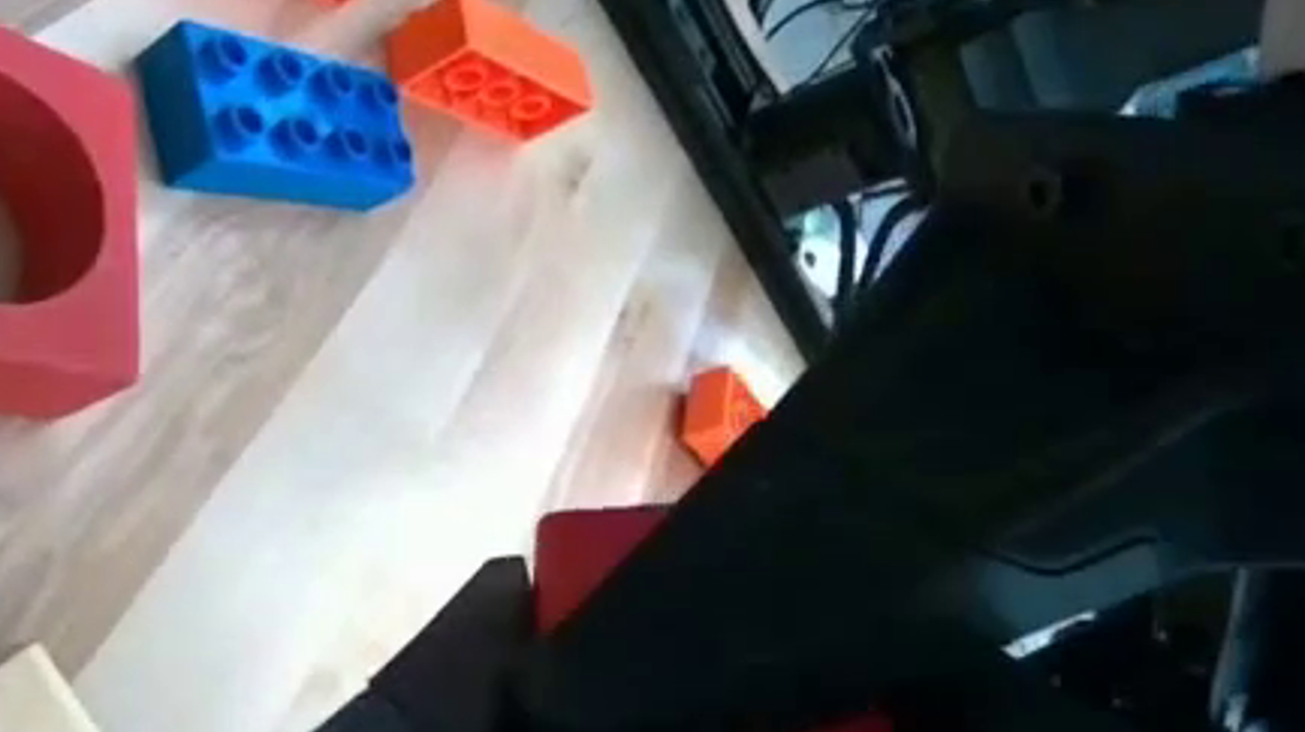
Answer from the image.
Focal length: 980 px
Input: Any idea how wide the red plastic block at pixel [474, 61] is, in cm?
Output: 3.7
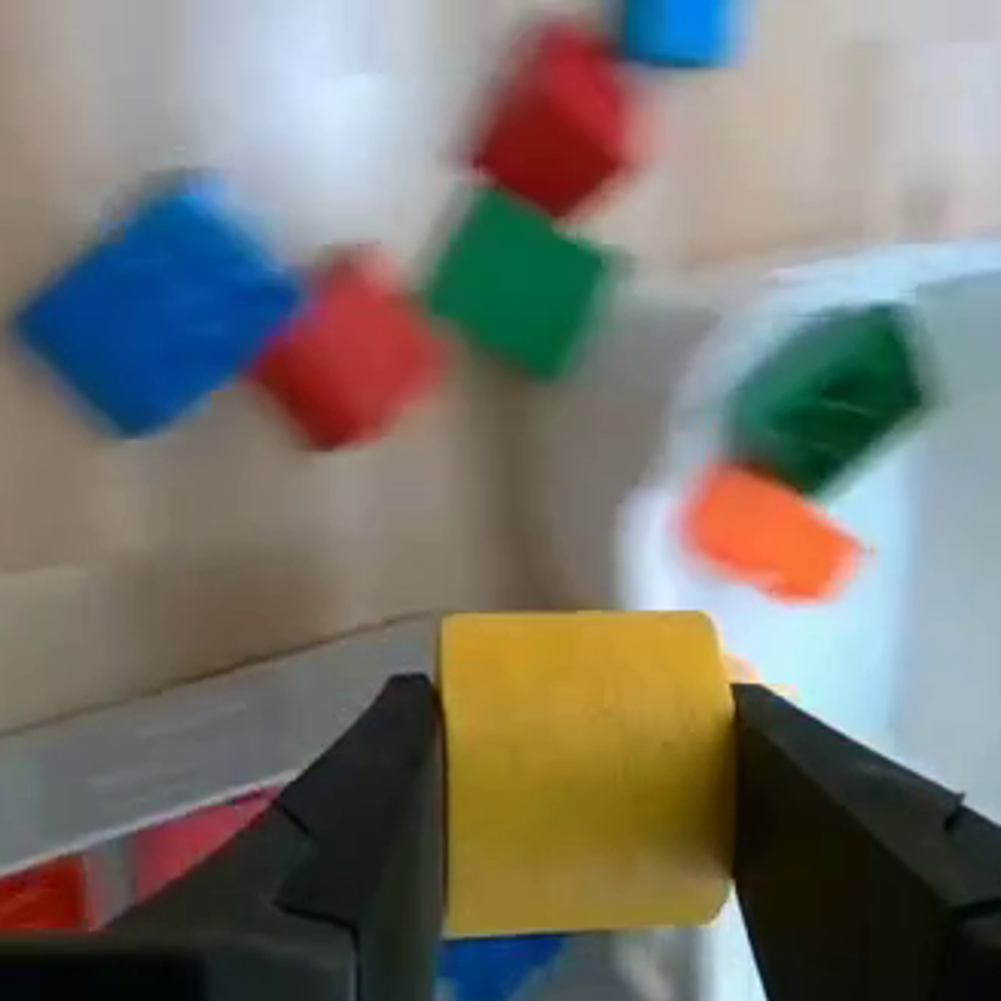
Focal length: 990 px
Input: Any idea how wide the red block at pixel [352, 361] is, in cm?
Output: 3.4
